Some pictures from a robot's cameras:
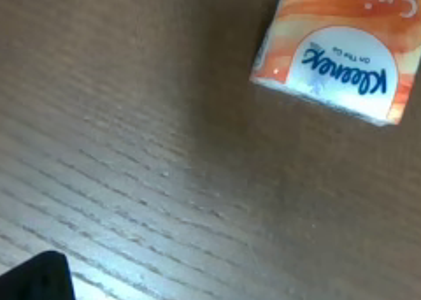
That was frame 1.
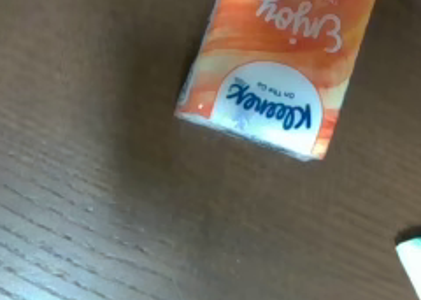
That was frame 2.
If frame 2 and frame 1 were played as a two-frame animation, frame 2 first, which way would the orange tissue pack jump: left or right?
right
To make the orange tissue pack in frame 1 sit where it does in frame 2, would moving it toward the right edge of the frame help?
no
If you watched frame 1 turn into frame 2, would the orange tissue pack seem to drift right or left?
left
